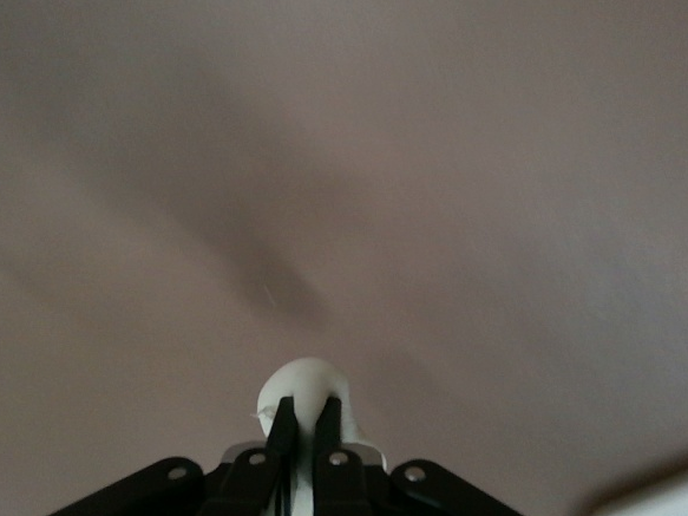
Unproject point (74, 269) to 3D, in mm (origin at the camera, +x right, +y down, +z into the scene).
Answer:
(-151, 7, 252)

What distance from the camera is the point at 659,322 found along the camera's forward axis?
0.729 feet

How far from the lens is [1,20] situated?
0.215m

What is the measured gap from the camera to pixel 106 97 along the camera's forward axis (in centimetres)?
22.0

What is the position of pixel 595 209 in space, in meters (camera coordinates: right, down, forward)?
(0.114, -0.022, 0.209)

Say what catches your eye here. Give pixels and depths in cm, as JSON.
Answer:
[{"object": "bun", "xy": [302, 380], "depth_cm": 16.1}]

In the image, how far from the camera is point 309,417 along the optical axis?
0.483 ft

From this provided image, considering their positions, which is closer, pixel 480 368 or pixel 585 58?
pixel 585 58

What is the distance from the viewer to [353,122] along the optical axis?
210mm

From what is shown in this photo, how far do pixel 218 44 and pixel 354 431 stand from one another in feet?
0.572

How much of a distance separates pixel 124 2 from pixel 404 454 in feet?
0.892

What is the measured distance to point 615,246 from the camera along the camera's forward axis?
0.699 feet

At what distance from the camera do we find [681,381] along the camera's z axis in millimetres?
230

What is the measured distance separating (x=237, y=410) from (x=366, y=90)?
0.628 ft

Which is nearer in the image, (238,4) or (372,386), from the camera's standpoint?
(238,4)

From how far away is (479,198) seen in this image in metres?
0.214

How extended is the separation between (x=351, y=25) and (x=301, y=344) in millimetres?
158
